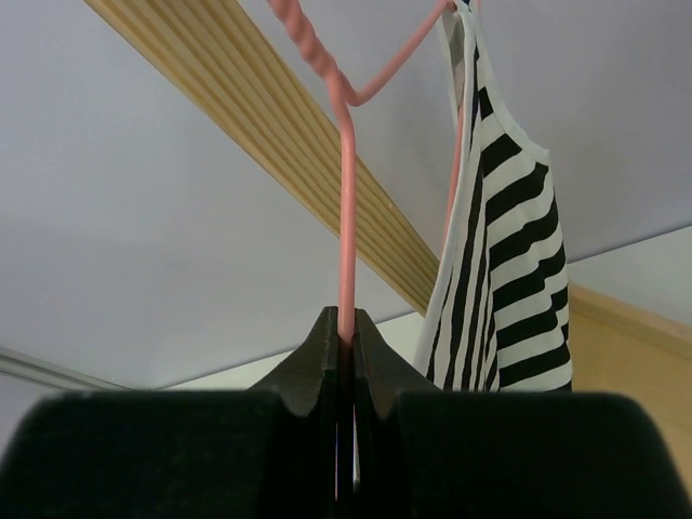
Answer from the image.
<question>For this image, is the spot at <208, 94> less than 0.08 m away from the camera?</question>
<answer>no</answer>
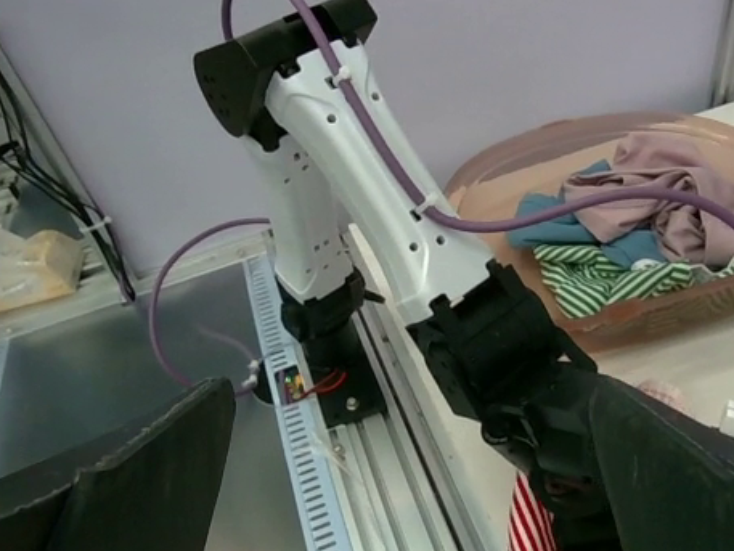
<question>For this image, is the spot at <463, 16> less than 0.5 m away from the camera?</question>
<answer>no</answer>
